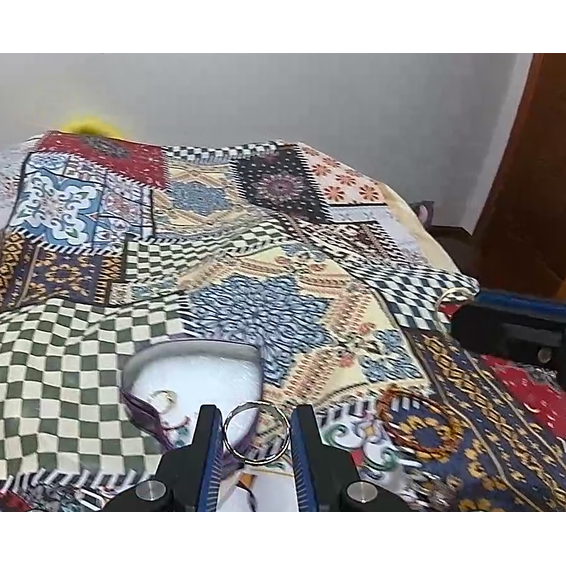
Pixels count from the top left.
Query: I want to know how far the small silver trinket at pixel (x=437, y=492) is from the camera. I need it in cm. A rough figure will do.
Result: 19 centimeters
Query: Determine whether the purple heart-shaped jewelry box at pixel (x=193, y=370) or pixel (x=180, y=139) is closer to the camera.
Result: the purple heart-shaped jewelry box at pixel (x=193, y=370)
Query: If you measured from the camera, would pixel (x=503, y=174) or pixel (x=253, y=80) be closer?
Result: pixel (x=253, y=80)
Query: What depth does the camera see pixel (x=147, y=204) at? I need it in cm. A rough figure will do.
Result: 57 centimeters
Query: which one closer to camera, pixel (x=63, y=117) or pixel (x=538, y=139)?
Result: pixel (x=63, y=117)
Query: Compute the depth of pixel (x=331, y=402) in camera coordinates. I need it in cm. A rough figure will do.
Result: 25 centimeters
